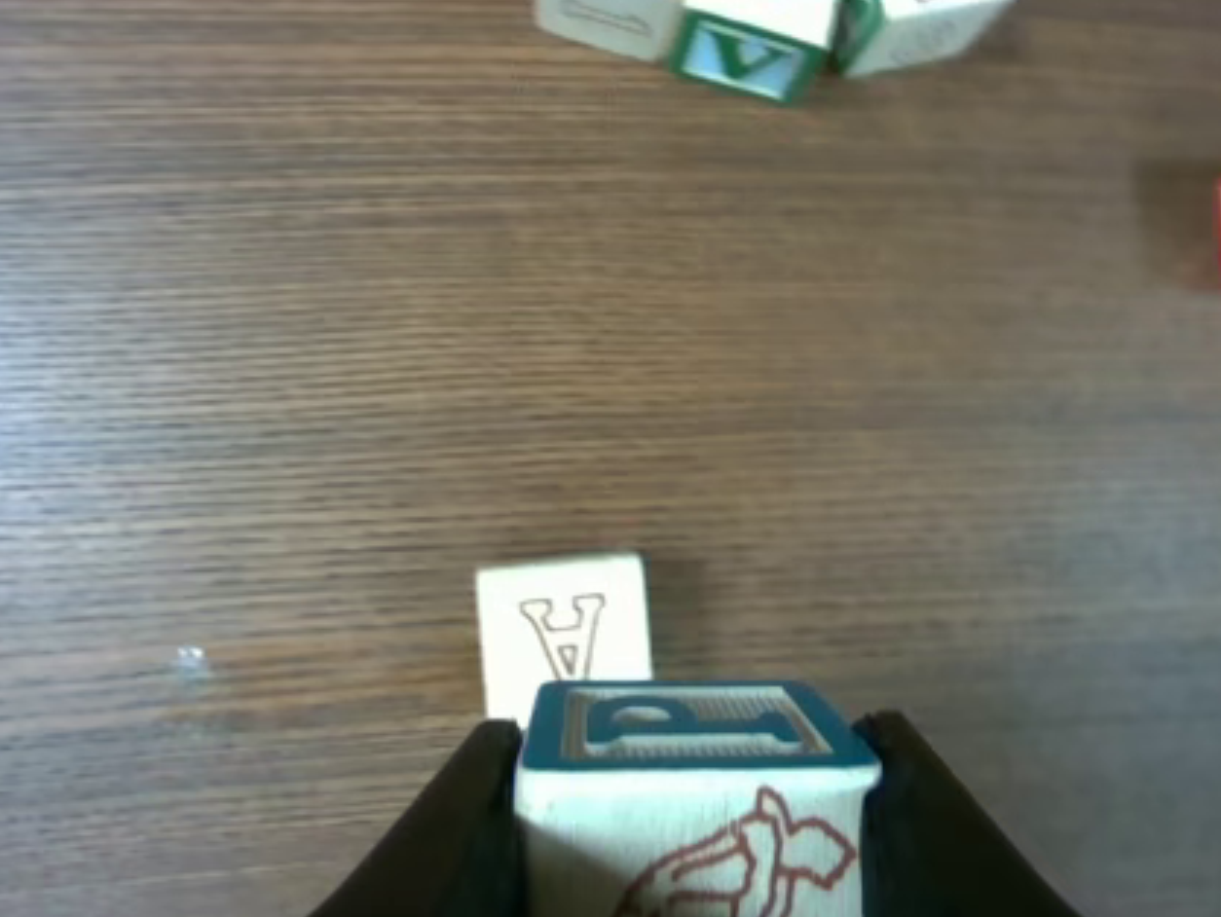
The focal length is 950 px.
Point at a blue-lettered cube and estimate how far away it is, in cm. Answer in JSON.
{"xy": [693, 784], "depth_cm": 7.6}
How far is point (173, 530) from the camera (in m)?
0.191
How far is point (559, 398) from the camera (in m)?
0.206
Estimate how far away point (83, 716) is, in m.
0.186
